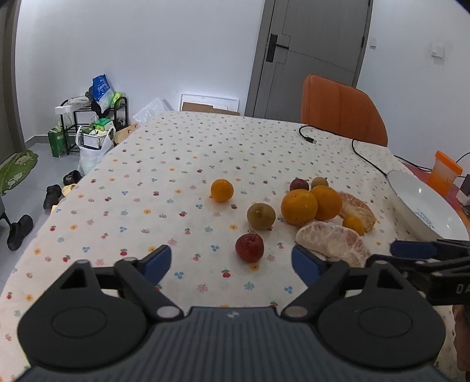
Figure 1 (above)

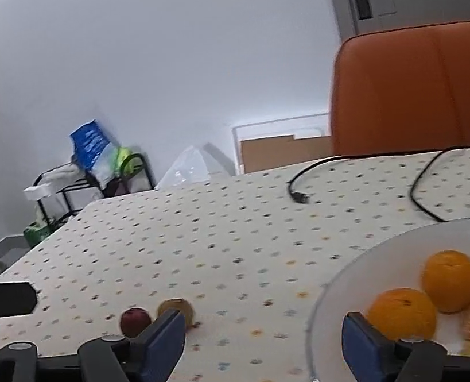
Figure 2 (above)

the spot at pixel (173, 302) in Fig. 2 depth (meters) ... 0.316
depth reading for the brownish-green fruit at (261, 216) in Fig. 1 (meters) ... 0.208
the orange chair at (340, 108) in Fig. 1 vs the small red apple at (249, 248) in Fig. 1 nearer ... small red apple
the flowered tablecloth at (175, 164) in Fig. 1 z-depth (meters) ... 0.298
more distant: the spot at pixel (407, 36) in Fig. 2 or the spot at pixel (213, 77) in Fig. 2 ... spot at pixel (213, 77) in Fig. 2
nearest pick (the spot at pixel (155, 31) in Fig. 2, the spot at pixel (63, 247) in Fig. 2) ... spot at pixel (63, 247) in Fig. 2
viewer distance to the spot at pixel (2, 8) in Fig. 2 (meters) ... 1.991
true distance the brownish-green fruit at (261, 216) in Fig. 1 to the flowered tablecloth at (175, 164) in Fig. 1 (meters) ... 0.153
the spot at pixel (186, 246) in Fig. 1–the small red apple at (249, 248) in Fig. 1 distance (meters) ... 0.056
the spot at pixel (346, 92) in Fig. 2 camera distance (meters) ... 0.600
